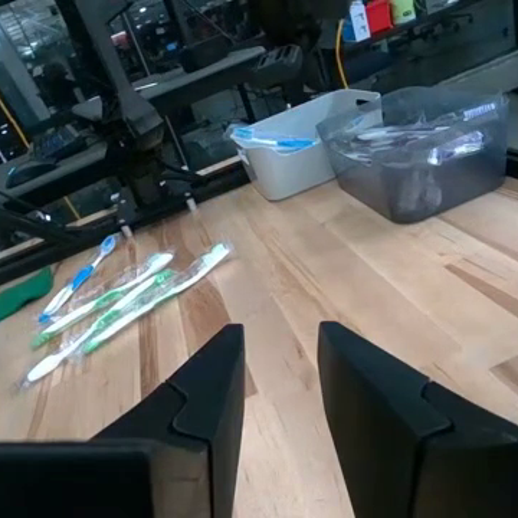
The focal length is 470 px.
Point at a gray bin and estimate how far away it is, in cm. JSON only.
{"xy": [412, 182], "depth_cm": 44.6}
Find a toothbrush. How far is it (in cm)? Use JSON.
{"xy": [108, 245], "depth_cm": 68.8}
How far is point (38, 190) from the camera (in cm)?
105.5
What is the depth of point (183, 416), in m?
0.063
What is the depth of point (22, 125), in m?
3.434
